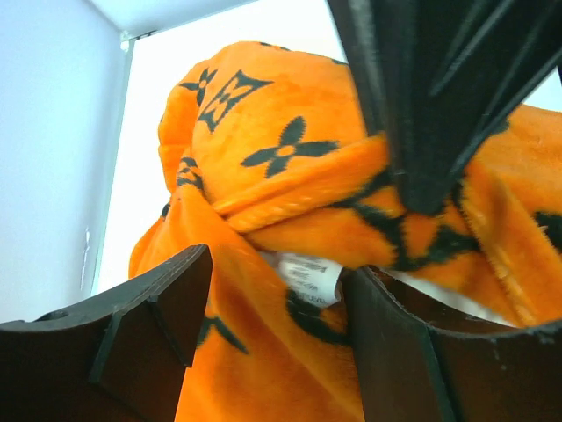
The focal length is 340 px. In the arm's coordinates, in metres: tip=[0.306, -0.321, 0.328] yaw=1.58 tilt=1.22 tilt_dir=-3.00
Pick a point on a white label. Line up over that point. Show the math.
White label: pixel (311, 276)
Spot straight below the gripper: (272, 248)
Gap right in the image ≈ 0.023 m
Gap up in the image ≈ -0.015 m
Image right, in the arm's axes = (cos(yaw), sin(yaw)) = (cos(1.58), sin(1.58)) = (-0.009, 1.000)
Image up, in the arm's axes = (-sin(yaw), cos(yaw)) = (-1.000, -0.009)
Move = gap right × image right + gap up × image up = 0.023 × (-0.009, 1.000) + (-0.015) × (-1.000, -0.009) = (0.015, 0.023) m
Goal = tip + move = (0.306, -0.321) + (0.015, 0.023) = (0.321, -0.298) m
Distance to move = √(0.015² + 0.023²) = 0.027 m
Lined up to begin with (within 0.02 m)? 0.027 ≥ 0.02, so no
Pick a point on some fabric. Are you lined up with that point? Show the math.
Fabric: pixel (309, 202)
Spot straight below the gripper: (272, 248)
Gap right in the image ≈ 0.026 m
Gap up in the image ≈ 0.009 m
Image right, in the arm's axes = (cos(yaw), sin(yaw)) = (cos(1.58), sin(1.58)) = (-0.009, 1.000)
Image up, in the arm's axes = (-sin(yaw), cos(yaw)) = (-1.000, -0.009)
Move = gap right × image right + gap up × image up = 0.026 × (-0.009, 1.000) + 0.009 × (-1.000, -0.009) = (-0.009, 0.026) m
Goal = tip + move = (0.306, -0.321) + (-0.009, 0.026) = (0.297, -0.295) m
Distance to move = √((-0.009)² + 0.026²) = 0.028 m
Lined up (within 0.02 m)? 0.028 ≥ 0.02, so no
